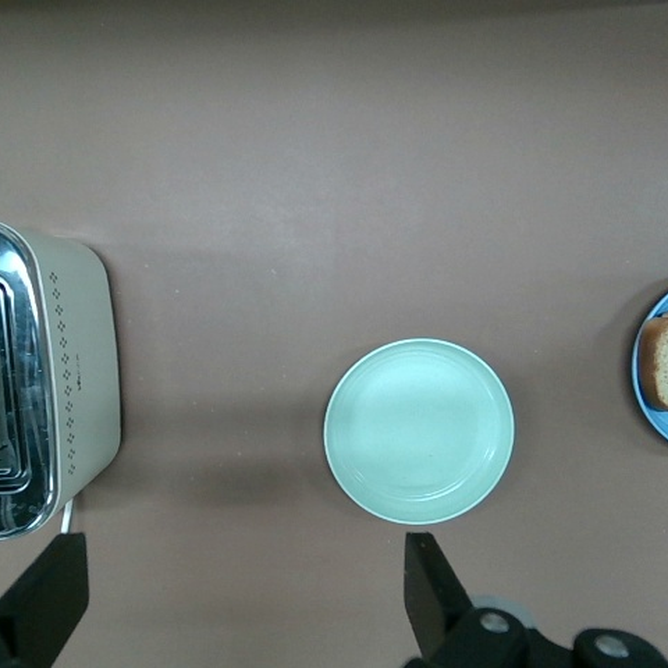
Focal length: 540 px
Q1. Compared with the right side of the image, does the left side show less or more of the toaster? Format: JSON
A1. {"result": "more"}

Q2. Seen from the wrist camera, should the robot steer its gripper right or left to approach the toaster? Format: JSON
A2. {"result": "left"}

